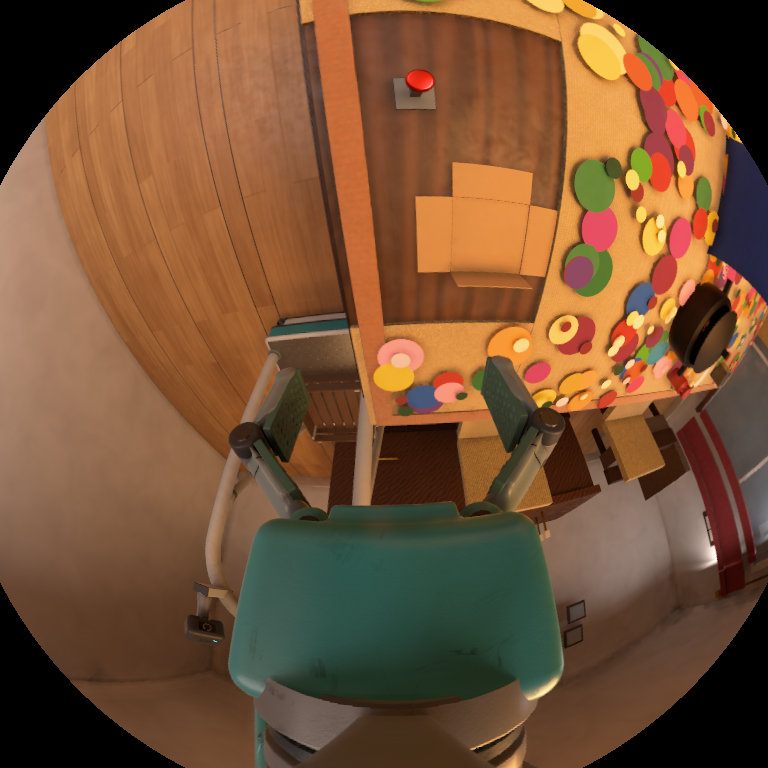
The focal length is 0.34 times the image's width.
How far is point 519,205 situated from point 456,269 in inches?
6.70

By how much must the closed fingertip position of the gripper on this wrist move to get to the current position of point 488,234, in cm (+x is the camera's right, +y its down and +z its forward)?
(17.5, -25.6, 23.8)

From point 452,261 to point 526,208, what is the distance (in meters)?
0.172

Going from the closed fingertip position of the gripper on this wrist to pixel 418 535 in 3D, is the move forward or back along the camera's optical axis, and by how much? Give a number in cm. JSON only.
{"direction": "back", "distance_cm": 8.7}

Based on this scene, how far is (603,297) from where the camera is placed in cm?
42.2

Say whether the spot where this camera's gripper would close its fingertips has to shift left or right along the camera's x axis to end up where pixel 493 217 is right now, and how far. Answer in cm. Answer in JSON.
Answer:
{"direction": "right", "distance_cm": 17.9}

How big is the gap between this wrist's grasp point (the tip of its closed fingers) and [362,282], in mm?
354

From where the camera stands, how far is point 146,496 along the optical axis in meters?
1.538

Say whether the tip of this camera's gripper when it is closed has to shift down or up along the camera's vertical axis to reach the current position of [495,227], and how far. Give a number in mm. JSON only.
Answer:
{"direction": "up", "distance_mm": 266}

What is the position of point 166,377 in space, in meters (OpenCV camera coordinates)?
(-1.963, -0.059, 1.779)

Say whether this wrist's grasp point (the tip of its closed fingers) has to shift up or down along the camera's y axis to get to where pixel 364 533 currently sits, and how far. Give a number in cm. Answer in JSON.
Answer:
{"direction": "down", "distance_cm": 3.5}

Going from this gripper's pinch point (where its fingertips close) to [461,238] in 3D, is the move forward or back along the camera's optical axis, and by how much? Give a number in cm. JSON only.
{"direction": "forward", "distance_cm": 24.9}

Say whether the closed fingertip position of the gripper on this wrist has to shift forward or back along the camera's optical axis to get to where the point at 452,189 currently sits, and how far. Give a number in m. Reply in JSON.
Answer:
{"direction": "forward", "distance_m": 0.185}

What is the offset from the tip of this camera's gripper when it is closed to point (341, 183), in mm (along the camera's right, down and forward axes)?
(-69, -300, 172)

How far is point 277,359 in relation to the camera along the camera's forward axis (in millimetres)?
1277

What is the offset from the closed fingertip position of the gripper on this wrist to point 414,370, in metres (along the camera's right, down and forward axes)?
(0.066, -0.029, 0.472)

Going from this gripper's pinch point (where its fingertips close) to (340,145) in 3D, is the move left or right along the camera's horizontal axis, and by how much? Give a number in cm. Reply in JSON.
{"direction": "left", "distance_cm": 6.8}

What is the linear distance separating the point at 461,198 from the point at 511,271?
0.170m

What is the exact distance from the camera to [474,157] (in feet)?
0.914

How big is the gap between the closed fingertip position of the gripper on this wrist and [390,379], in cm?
48.0
